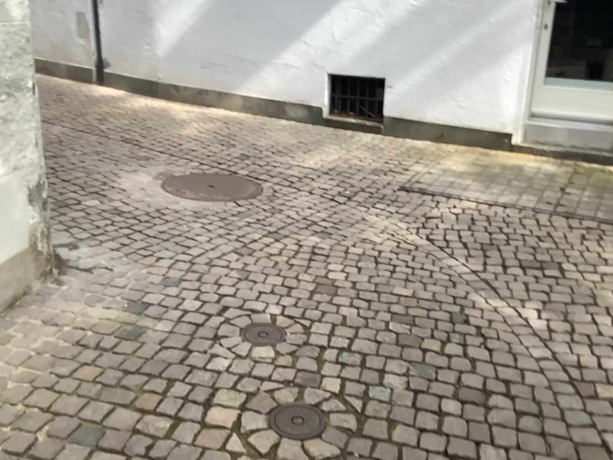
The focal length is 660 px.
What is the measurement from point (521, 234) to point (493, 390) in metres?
1.89

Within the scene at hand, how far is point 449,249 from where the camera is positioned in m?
3.96

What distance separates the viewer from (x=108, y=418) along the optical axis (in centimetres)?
224

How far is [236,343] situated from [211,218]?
1595mm

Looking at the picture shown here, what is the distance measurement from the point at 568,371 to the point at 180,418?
1.57 metres

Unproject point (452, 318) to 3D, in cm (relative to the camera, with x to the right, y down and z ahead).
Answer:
(69, 42, 312)

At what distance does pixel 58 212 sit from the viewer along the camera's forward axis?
4.05 metres

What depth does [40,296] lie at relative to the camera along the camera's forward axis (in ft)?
9.88

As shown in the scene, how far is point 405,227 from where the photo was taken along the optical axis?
14.1 ft

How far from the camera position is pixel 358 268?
3.63 meters

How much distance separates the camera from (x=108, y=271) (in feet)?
10.9

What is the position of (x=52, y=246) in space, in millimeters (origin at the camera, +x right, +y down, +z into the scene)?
(-1329, 87, 3499)

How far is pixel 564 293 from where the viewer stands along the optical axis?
3414mm

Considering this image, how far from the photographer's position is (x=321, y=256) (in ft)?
12.3

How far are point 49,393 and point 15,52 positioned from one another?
1.37 metres

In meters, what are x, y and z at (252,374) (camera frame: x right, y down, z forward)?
(-0.21, 0.55, 2.54)

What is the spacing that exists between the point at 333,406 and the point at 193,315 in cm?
88
